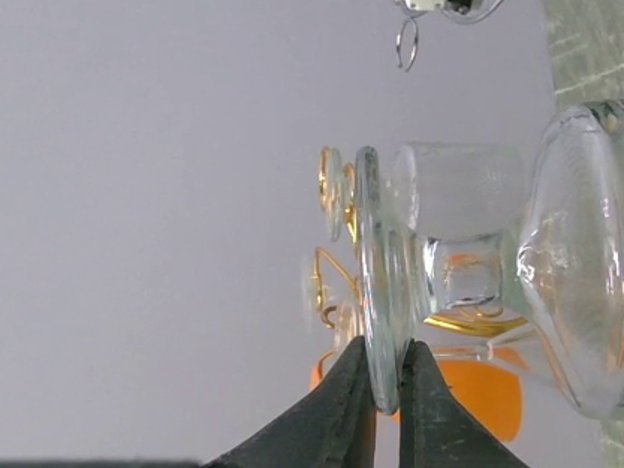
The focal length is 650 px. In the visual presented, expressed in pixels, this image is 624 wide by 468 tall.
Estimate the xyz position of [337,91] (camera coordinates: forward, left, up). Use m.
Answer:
(0.765, -0.033, 0.164)

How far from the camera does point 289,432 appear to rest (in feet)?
0.287

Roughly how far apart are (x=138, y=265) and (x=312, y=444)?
2.090ft

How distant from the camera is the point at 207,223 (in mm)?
714

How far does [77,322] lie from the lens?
67.8cm

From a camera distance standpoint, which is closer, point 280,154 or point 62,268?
point 62,268

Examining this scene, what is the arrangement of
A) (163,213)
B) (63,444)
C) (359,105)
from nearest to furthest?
1. (63,444)
2. (163,213)
3. (359,105)

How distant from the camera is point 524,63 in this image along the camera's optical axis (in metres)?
0.816

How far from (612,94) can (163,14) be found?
49.8 cm

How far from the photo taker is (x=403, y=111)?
2.539ft

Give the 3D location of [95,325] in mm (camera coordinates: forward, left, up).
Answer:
(680, 211, -92)

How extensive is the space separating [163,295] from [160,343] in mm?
49

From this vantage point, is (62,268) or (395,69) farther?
(395,69)

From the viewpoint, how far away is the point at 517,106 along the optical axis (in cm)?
80.0

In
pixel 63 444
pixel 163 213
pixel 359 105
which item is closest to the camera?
pixel 63 444

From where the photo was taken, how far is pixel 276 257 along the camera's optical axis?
2.351 feet

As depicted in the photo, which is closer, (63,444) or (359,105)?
(63,444)

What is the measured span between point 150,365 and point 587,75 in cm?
58.1

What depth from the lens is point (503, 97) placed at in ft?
2.627

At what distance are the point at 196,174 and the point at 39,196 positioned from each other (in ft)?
0.497

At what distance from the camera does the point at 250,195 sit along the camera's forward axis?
28.60 inches

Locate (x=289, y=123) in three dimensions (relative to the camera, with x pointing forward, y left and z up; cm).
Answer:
(74.9, 2.1, 12.4)

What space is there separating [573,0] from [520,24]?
3.44 inches
